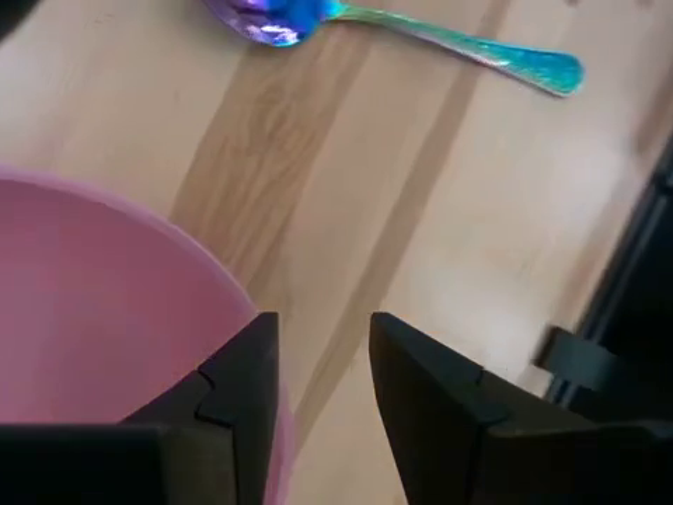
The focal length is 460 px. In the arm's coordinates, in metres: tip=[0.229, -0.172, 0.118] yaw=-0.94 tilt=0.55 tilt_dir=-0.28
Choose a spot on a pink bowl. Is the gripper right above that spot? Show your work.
Pink bowl: at (18, 309)
Where the gripper would land: (228, 302)
Error right in the image ≈ -0.074 m
Error up in the image ≈ -0.001 m
Image right, in the arm's axes = (cos(yaw), sin(yaw)) = (cos(-0.94), sin(-0.94)) = (0.590, -0.808)
Image up, in the arm's axes = (-sin(yaw), cos(yaw)) = (0.808, 0.590)
Move = error right × image right + error up × image up = -0.074 × (0.590, -0.808) + (-0.001) × (0.808, 0.590) = (-0.044, 0.059) m
Goal = tip + move = (0.229, -0.172) + (-0.044, 0.059) = (0.185, -0.113) m
Length of the move = √((-0.044)² + 0.059²) = 0.074 m
Lined up (within 0.02 m)? 0.074 ≥ 0.02, so no
